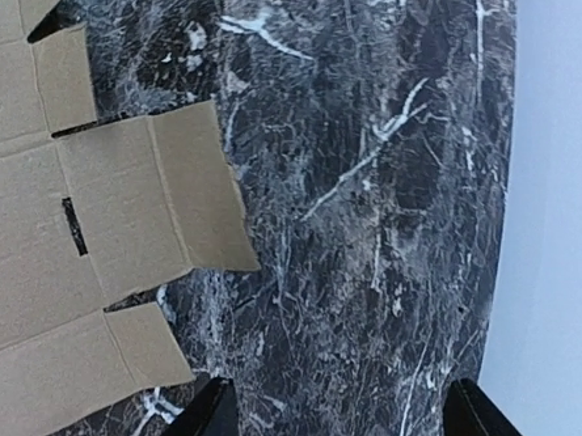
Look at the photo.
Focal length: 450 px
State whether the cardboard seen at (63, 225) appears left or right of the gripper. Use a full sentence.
In the photo, the cardboard seen at (63, 225) is found to the left of the gripper.
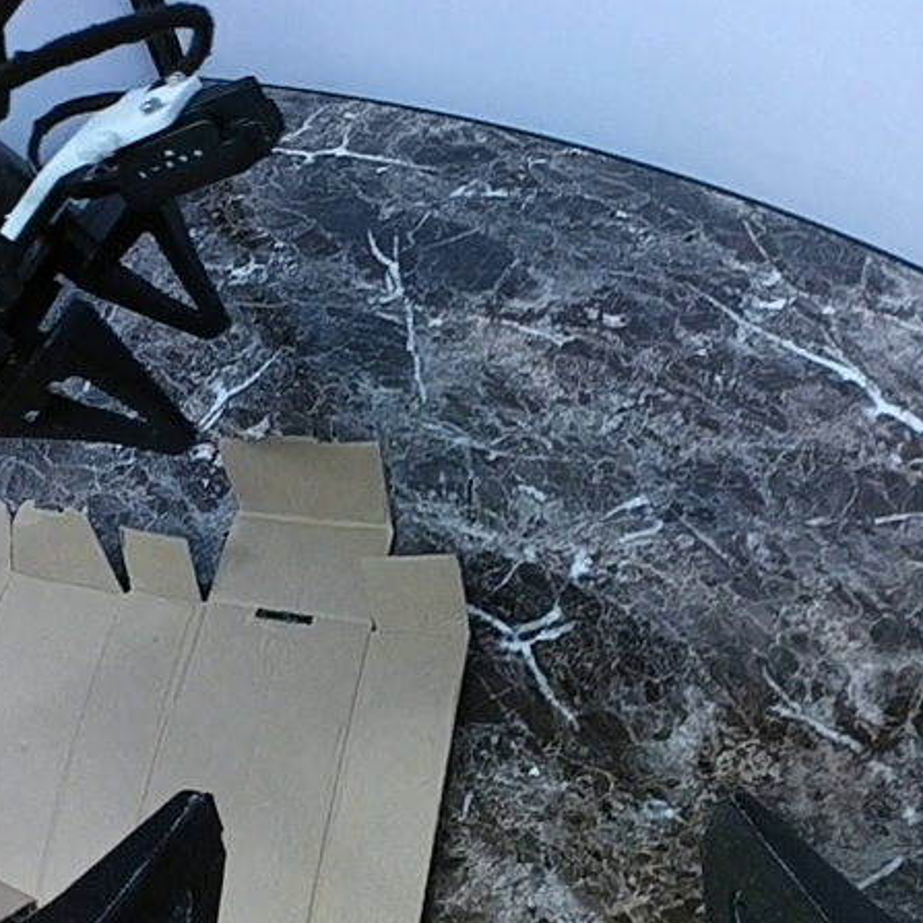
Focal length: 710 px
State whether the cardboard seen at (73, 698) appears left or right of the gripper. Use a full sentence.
In the photo, the cardboard seen at (73, 698) is found to the left of the gripper.
